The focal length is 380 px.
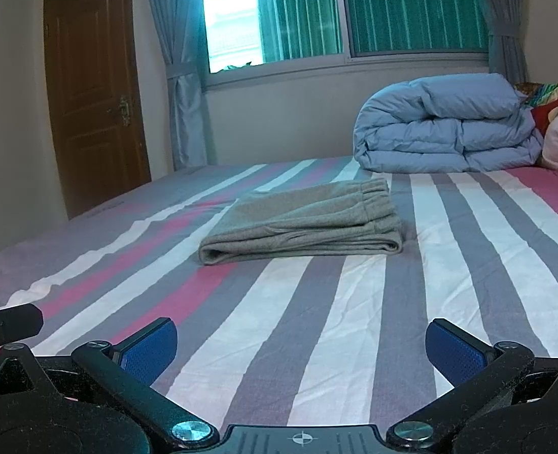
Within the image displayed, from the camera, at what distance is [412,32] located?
172.8 cm

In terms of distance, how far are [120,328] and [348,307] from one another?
9.64 inches

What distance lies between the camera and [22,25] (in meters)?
1.926

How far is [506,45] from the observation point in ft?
4.767

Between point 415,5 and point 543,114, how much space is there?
122.4cm

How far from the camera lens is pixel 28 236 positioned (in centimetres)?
216.9

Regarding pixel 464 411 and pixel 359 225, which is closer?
pixel 464 411

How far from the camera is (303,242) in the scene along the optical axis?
516mm

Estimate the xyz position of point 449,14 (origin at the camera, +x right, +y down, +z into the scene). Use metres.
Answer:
(0.887, -1.141, 1.642)

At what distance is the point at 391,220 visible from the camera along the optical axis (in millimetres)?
524

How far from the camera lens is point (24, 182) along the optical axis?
7.007ft

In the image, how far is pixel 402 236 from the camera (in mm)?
532

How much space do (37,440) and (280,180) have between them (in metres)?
1.070

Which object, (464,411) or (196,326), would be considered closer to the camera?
(464,411)

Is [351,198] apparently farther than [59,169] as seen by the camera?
No

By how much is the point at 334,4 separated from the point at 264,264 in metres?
1.800

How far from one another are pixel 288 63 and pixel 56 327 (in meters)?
1.815

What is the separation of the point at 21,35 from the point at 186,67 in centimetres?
141.7

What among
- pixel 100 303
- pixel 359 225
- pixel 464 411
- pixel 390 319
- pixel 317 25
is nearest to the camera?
pixel 464 411

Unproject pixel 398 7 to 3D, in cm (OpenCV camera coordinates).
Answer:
(62.0, -117.6, 170.5)

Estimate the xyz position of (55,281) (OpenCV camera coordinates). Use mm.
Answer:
(-380, 90, 555)

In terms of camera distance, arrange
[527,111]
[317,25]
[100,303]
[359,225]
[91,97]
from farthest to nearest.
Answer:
[91,97] → [317,25] → [527,111] → [359,225] → [100,303]

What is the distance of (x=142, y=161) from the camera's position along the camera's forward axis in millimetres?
2178
